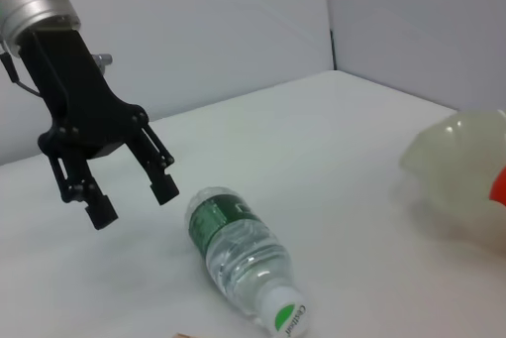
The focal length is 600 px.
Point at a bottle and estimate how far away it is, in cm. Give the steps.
Pixel: (248, 262)
Opposite edges: (219, 288), (277, 241)
Span in pixels = sqrt((277 - 219)^2 + (288 - 241)^2) = 75 px
True span: about 5.8 cm
Distance = focal length * true span / span in pixels = 600 * 5.8 / 75 = 46.4 cm
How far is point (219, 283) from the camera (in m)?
0.46
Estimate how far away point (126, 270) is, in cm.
55.5
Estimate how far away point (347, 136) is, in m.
0.74
